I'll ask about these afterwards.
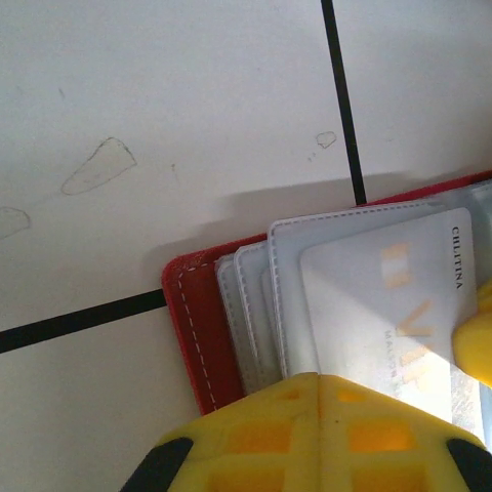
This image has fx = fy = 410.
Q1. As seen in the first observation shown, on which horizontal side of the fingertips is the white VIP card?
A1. Right.

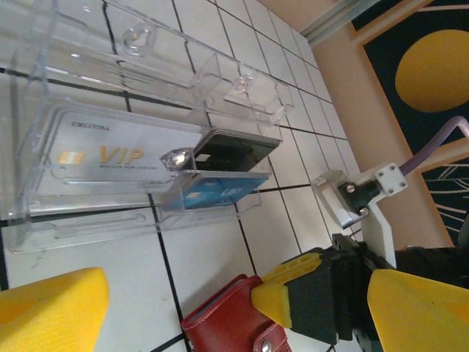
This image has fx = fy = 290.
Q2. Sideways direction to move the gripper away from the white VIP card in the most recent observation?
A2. Right.

